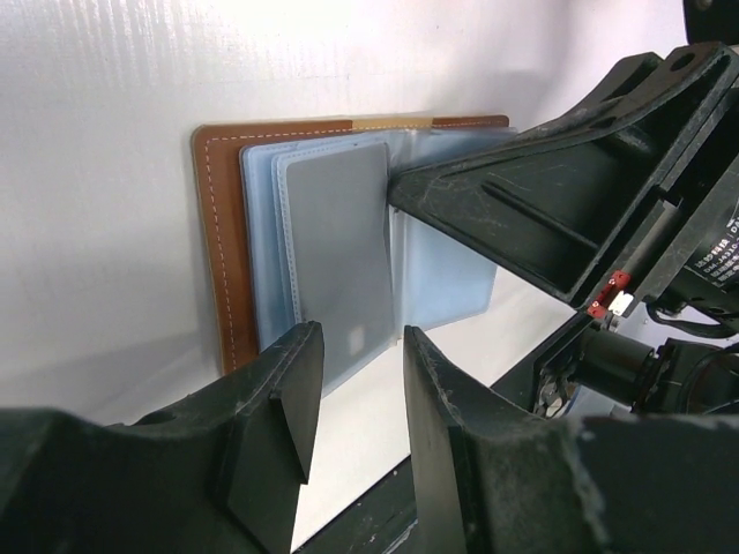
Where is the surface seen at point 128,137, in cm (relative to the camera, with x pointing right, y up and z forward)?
(-6.3, 3.7, 11.4)

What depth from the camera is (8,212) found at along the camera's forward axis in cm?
10.2

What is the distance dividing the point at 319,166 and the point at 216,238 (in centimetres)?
4.1

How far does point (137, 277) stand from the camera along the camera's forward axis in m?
0.127

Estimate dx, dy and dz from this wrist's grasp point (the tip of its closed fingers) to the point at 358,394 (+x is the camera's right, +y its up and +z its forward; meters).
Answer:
(-0.003, -0.038, 0.070)

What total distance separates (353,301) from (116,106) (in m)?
0.104

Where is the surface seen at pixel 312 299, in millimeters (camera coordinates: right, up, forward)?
(-23, -7, 165)

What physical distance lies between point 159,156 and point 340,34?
0.236 ft

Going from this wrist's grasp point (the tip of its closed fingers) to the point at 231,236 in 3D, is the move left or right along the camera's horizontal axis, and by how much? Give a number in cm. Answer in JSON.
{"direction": "left", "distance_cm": 4.0}

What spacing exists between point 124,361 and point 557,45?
0.258m

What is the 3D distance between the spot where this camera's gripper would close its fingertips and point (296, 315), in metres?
0.025

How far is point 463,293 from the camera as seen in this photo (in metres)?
0.241

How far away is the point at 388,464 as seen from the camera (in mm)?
262

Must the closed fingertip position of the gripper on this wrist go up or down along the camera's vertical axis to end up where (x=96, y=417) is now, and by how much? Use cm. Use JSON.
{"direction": "down", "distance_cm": 2.4}

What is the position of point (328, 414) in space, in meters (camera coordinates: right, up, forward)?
(-0.021, -0.061, 0.207)

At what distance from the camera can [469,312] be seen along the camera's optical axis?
0.251 metres

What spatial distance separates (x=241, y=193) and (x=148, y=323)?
0.048 m

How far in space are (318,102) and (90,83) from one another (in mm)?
67

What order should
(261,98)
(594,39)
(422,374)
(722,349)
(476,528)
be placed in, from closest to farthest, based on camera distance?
(476,528) → (422,374) → (261,98) → (594,39) → (722,349)

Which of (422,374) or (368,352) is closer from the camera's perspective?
(422,374)

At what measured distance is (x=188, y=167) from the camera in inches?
5.00

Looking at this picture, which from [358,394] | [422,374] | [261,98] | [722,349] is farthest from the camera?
[722,349]

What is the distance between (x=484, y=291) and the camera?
25.4cm

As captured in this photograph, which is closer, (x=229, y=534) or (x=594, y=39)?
(x=229, y=534)

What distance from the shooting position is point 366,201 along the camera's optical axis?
172mm

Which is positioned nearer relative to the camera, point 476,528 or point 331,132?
point 476,528

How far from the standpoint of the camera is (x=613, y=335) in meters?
0.441
